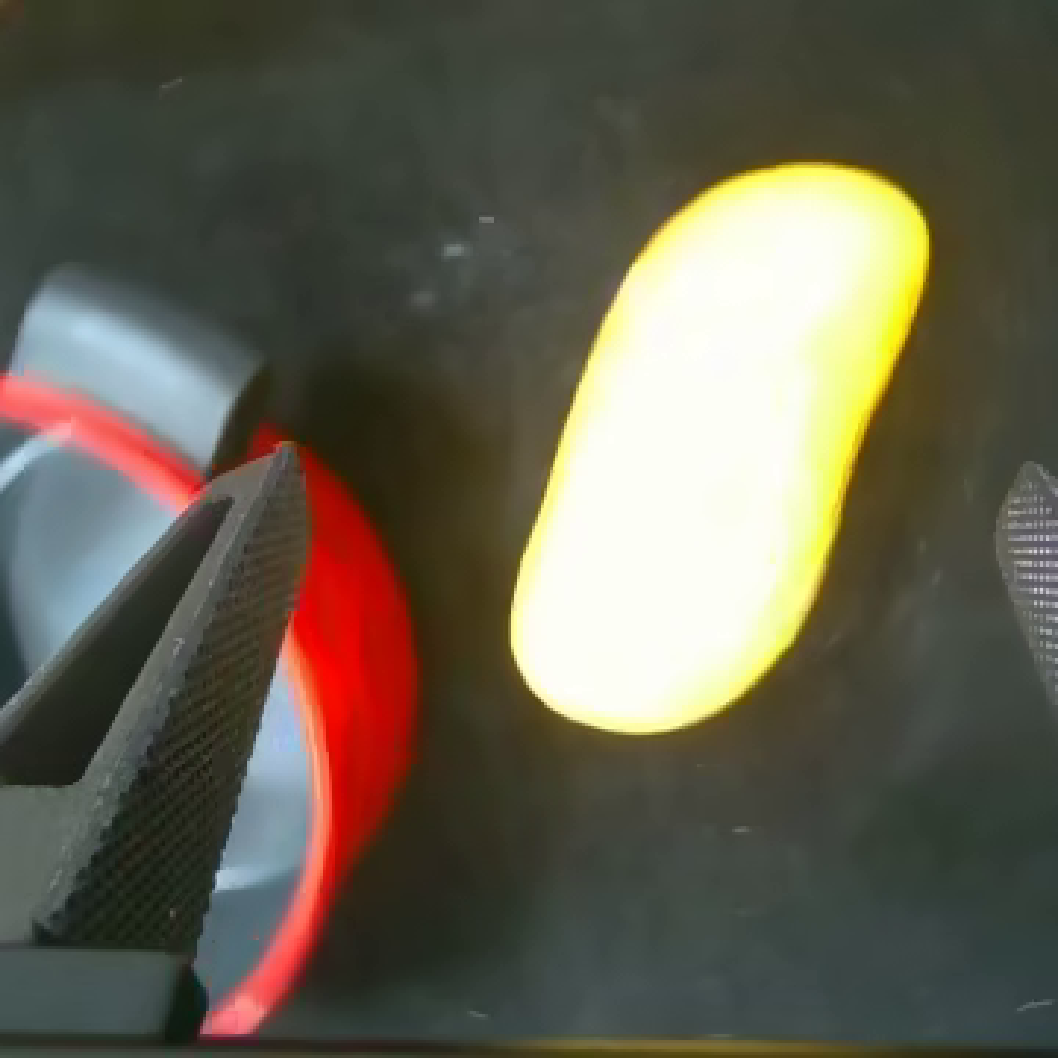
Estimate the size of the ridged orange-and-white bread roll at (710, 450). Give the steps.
Real size ≈ 11.3 cm
Edges: (613, 727), (810, 167)
Size in pixels = sqrt((810 - 613)^2 + (727 - 167)^2) = 594 px
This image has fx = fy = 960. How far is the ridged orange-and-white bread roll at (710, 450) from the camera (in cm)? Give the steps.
Distance from the camera = focal length * real size / size in pixels = 960 * 11.3 / 594 = 18.3 cm
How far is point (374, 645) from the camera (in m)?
0.208
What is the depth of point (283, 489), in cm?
11.7
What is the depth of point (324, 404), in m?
0.227
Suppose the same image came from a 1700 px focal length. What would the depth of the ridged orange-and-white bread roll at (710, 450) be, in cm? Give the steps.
Distance from the camera = focal length * real size / size in pixels = 1700 * 11.3 / 594 = 32.3 cm
